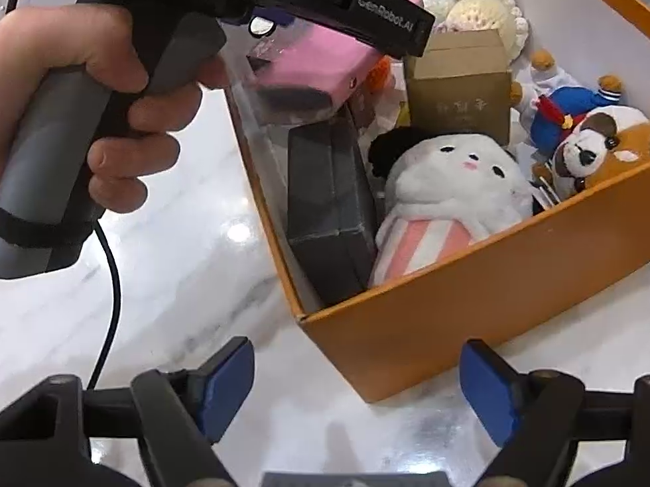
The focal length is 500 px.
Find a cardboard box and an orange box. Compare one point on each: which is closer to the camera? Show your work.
Cardboard box: pixel (459, 83), depth ~ 25.3 cm
Orange box: pixel (397, 334), depth ~ 19.0 cm
Depths: 19.0 < 25.3
Answer: orange box
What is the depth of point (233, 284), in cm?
30.6
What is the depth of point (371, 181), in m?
0.271
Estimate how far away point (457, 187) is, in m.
0.229
